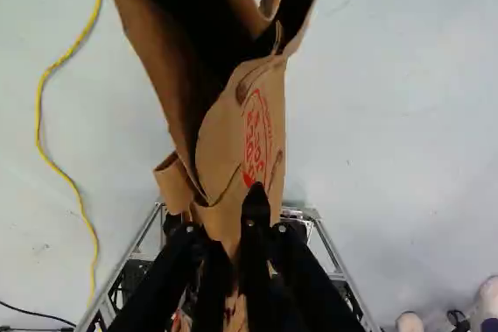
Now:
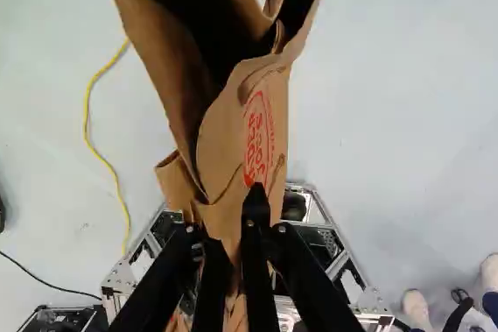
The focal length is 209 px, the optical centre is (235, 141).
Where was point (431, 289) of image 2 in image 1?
[428, 311]
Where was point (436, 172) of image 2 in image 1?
[447, 194]
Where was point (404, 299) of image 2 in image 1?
[400, 321]
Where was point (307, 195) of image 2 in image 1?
[308, 223]
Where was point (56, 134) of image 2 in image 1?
[2, 140]
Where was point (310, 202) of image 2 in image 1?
[310, 230]
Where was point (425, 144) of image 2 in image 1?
[440, 165]
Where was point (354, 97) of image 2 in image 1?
[367, 109]
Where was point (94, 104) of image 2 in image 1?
[48, 106]
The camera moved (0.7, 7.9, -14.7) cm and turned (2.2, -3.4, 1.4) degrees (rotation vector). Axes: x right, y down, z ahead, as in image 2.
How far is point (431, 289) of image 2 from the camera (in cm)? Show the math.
Match in image 1: (428, 311)
Lens distortion: too large to triangulate
Estimated depth ≈ 101.4 cm
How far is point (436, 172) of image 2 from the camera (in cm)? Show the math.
Match in image 1: (447, 194)
Lens distortion: too large to triangulate
Estimated depth ≈ 84.8 cm
